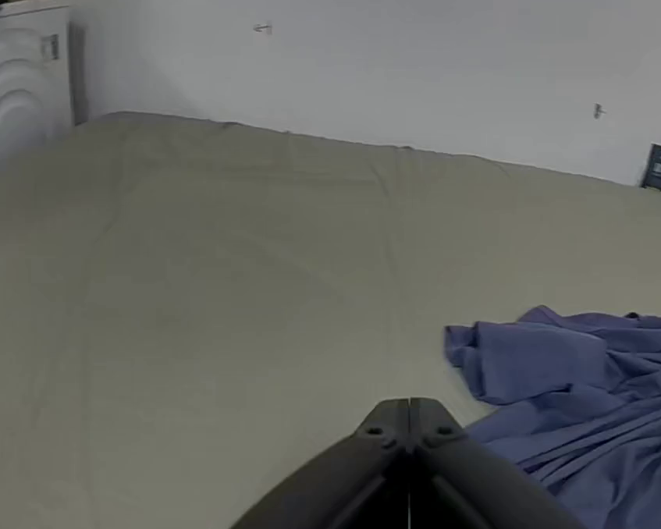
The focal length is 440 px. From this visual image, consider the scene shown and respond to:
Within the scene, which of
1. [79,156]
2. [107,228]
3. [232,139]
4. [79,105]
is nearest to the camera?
[107,228]

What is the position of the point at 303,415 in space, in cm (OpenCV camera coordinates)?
(-2.8, 14.4, 41.3)

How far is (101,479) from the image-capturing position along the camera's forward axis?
1.083 feet

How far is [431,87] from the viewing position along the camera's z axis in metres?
1.140

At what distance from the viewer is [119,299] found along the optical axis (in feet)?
1.727

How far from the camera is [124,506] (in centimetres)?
31.3

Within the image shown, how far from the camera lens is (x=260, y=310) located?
0.536 metres

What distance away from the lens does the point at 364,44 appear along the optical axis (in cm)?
111.0

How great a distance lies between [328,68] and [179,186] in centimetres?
60.2

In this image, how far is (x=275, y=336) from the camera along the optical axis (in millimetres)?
501

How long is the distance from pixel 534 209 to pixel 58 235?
34.68 inches

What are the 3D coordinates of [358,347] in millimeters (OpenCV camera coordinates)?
(30, 93, 494)

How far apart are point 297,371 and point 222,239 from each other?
27.7 centimetres

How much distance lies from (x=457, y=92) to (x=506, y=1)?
0.293 meters

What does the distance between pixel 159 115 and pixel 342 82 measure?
0.543 meters

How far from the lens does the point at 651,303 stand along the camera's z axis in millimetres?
575

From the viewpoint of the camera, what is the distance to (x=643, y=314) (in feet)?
1.816

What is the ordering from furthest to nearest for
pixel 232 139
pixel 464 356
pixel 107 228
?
pixel 232 139 > pixel 107 228 > pixel 464 356

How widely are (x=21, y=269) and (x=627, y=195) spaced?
131.2cm

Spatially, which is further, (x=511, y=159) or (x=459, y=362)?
(x=511, y=159)

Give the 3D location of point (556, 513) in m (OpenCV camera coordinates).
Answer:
(0.036, 0.044, 0.061)

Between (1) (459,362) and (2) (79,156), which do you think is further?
(2) (79,156)
